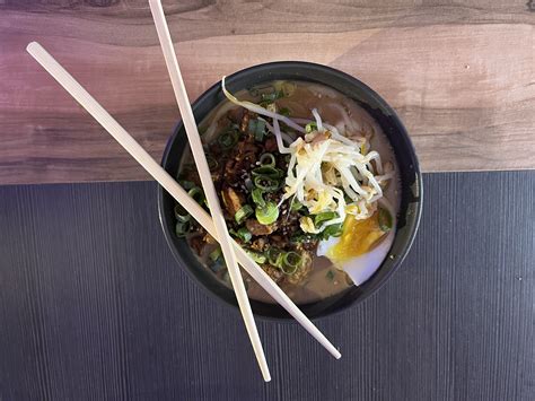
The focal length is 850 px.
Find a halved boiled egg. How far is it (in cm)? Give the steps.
Pixel: (361, 244)
Edges: (335, 266), (394, 215)
Apparent size = sqrt((394 - 335)**2 + (266 - 215)**2) = 78 px
True size ~ 4.5 cm
Depth = focal length * true size / apparent size = 850 * 4.5 / 78 = 49.0 cm
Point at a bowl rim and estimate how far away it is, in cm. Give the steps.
Pixel: (371, 95)
Edges: (168, 142), (419, 217)
Apparent size = sqrt((419 - 168)**2 + (217 - 142)**2) = 262 px
True size ~ 14.7 cm
Depth = focal length * true size / apparent size = 850 * 14.7 / 262 = 47.7 cm
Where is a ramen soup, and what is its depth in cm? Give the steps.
Pixel: (295, 186)
Edges: (222, 83), (347, 288)
Apparent size = sqrt((347 - 222)**2 + (288 - 83)**2) = 240 px
True size ~ 13.6 cm
Depth = focal length * true size / apparent size = 850 * 13.6 / 240 = 48.2 cm
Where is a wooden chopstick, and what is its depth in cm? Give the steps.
Pixel: (170, 186)
Edges: (31, 44), (340, 356)
Apparent size = sqrt((340 - 31)**2 + (356 - 44)**2) = 439 px
True size ~ 23.0 cm
Depth = focal length * true size / apparent size = 850 * 23.0 / 439 = 44.5 cm
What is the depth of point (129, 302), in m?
0.554
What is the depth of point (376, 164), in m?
0.491
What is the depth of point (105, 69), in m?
0.515
